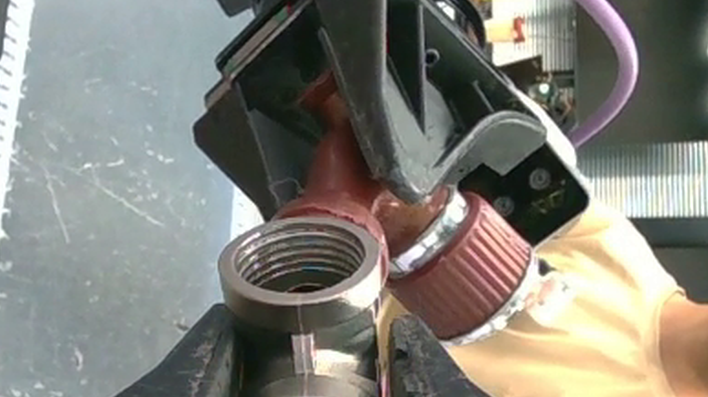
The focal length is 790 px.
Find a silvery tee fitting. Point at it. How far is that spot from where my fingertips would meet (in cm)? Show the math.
Where the fingertips would meet: pixel (303, 299), depth ≈ 14.9 cm
Silvery tee fitting: pixel (302, 271), depth ≈ 13.5 cm
Forward = object depth - fingertip depth = 13.5 - 14.9 = -1.4 cm
Right of the fingertips ≈ 0.0 cm
Down from the fingertips ≈ -0.6 cm
Distance = √(forward² + right² + down²) = √((-1.4)² + 0.0² + (-0.6)²) = 1.5 cm
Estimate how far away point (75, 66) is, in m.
0.566
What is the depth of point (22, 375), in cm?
50.3
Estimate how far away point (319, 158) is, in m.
0.209
